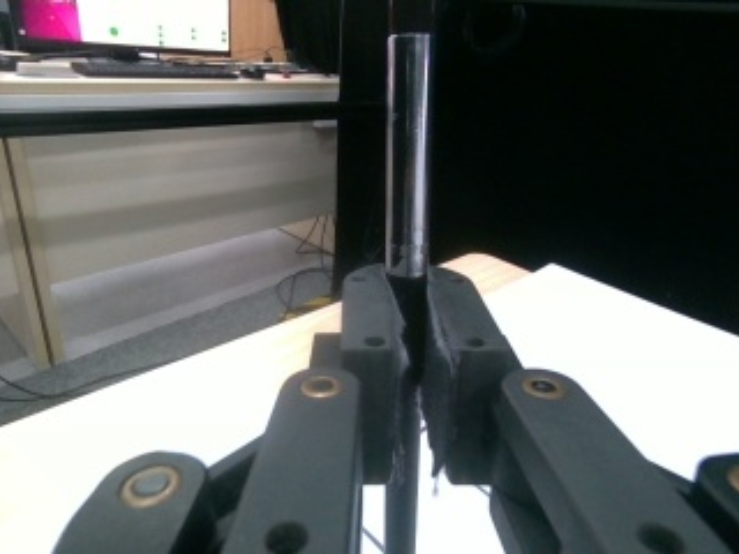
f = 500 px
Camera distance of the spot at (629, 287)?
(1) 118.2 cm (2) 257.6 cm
1
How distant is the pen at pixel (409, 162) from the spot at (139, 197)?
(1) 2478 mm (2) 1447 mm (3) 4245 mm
2
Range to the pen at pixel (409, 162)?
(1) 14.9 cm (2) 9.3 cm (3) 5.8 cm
2
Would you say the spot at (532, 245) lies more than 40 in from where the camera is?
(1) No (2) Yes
2
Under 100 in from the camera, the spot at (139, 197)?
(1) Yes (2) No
1
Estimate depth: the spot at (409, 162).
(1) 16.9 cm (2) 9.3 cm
2
